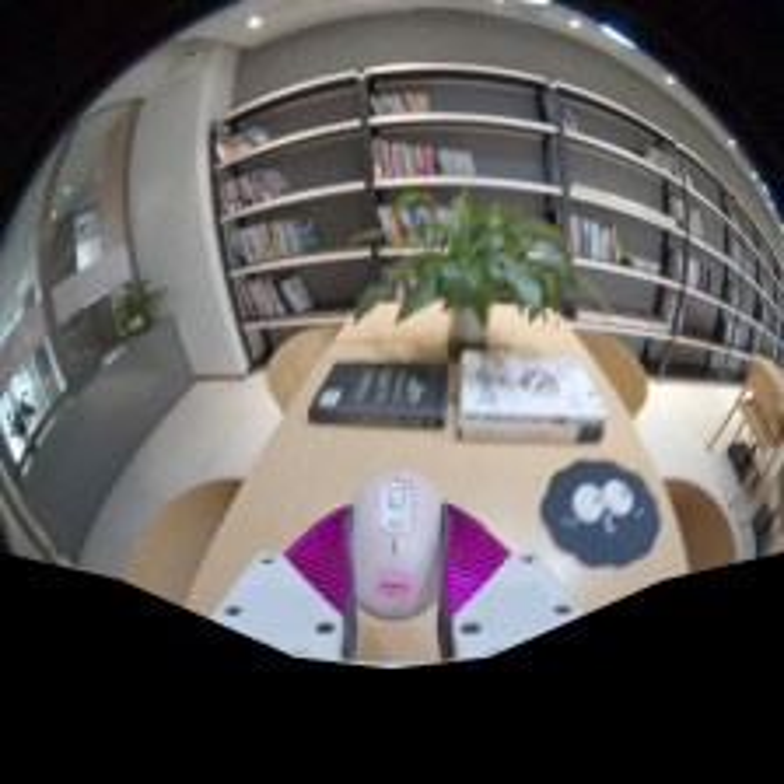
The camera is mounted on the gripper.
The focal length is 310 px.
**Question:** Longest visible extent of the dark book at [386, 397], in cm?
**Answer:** Best guess, 23.6 cm.

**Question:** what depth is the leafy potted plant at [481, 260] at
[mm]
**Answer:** Estimated at 486 mm.

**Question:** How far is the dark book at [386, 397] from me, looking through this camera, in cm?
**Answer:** The camera is 55.6 cm from the dark book at [386, 397].

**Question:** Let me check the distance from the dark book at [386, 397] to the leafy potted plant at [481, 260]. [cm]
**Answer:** Roughly 29.9 cm.

